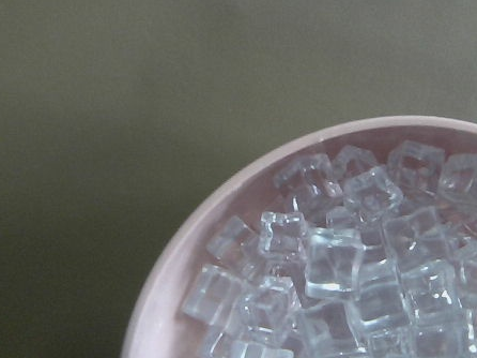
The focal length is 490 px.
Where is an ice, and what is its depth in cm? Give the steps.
Pixel: (334, 250)
Opposite edges: (332, 297), (335, 229)
Span in pixels = sqrt((335 - 332)^2 + (297 - 229)^2) = 68 px
True span ≈ 2.9 cm
Distance from the camera = focal length * true span / span in pixels = 490 * 2.9 / 68 = 20.9 cm
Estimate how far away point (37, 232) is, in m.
0.255
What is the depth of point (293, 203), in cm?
22.1
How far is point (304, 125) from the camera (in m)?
0.269
